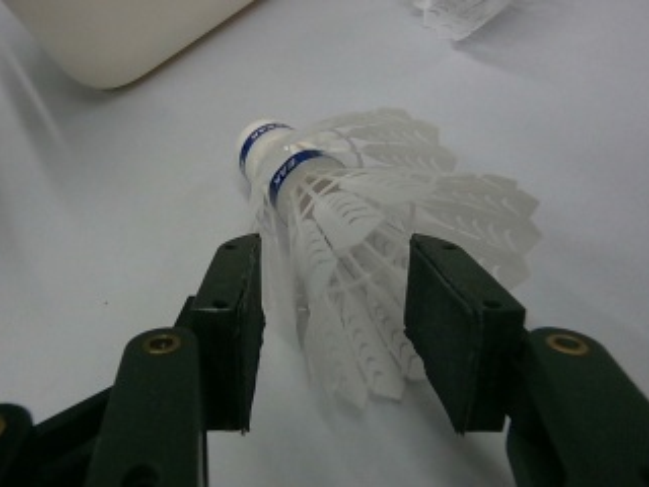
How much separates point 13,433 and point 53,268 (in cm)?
14.6

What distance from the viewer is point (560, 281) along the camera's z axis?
0.414 feet

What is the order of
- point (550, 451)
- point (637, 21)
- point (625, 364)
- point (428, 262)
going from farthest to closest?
point (637, 21), point (625, 364), point (428, 262), point (550, 451)

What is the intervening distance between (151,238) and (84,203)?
0.162 ft

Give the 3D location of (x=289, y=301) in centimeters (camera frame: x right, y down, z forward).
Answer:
(-1.1, 1.7, 13.1)

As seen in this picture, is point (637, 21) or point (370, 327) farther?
point (637, 21)

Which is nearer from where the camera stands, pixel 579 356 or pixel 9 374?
pixel 579 356

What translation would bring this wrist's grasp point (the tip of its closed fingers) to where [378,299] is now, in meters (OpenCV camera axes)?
(0.012, 0.008, 0.005)

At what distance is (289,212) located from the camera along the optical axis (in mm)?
121

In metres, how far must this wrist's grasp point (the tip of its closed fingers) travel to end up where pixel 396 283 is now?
0.019

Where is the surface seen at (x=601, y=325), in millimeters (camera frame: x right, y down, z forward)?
(71, 21, 117)

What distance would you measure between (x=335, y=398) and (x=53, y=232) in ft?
0.489

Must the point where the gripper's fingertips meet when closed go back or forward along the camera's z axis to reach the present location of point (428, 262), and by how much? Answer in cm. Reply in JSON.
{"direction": "back", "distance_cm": 2.5}

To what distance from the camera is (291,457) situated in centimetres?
11.7

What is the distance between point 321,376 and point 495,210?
0.069 m

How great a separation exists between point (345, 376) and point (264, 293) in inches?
1.40

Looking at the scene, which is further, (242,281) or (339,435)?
(339,435)

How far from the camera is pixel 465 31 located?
0.195 metres

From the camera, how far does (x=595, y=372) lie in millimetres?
63

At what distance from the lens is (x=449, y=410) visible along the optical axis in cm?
8.1

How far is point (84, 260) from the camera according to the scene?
6.90 inches

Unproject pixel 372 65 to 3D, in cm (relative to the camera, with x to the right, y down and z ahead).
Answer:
(2.1, -7.9, 19.8)

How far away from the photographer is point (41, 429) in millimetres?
58

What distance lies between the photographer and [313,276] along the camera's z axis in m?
0.108

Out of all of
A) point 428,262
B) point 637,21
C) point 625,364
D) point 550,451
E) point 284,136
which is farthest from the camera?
point 637,21

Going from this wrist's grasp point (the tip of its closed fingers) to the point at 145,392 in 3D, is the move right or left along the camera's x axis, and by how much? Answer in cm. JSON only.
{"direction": "left", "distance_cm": 2.6}

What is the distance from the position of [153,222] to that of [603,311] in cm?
15.7
